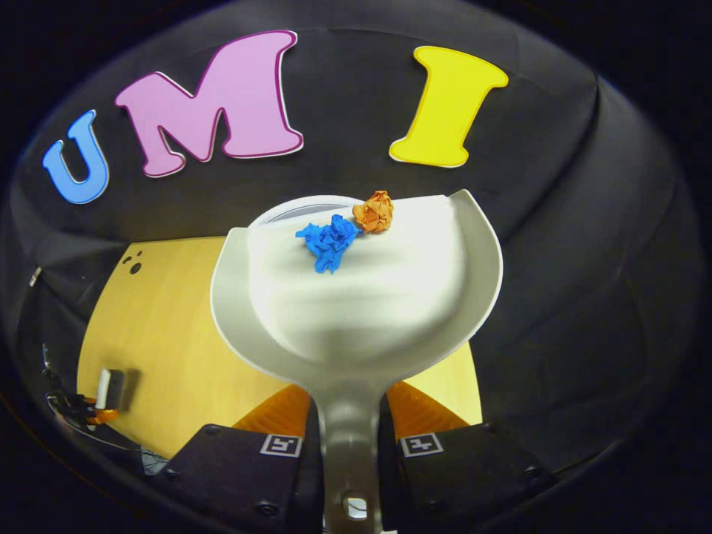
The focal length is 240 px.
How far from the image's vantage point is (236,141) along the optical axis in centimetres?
31.6

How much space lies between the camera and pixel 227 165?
1.173ft

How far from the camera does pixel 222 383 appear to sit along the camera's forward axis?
315 millimetres

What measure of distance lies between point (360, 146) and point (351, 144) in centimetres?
1.5

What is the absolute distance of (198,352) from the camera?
0.34 m

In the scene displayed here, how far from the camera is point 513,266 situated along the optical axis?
60.2 centimetres

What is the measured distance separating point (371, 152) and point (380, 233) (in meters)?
0.28

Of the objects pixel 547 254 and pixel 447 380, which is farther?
pixel 547 254

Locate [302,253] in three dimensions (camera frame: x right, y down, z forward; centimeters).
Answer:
(-4.3, -1.3, 18.8)

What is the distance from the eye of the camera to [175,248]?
50.6cm

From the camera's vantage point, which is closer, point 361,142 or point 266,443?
point 266,443

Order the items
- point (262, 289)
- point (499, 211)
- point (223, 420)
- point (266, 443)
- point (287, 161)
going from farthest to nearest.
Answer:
point (499, 211) > point (287, 161) > point (223, 420) > point (262, 289) > point (266, 443)

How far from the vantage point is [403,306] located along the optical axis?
15.7cm

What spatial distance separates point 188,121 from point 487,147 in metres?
0.53

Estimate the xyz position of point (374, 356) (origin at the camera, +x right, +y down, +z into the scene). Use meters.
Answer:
(0.012, 0.064, 0.141)

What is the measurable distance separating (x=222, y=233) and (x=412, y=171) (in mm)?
481

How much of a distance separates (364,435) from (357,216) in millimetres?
167

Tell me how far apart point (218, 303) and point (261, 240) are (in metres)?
0.08

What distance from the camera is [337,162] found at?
398 millimetres

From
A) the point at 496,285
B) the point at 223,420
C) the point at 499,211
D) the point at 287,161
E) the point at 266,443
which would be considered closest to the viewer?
the point at 266,443

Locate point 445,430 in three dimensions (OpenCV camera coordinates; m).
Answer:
(0.037, 0.074, 0.069)

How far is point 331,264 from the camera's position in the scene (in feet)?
0.59
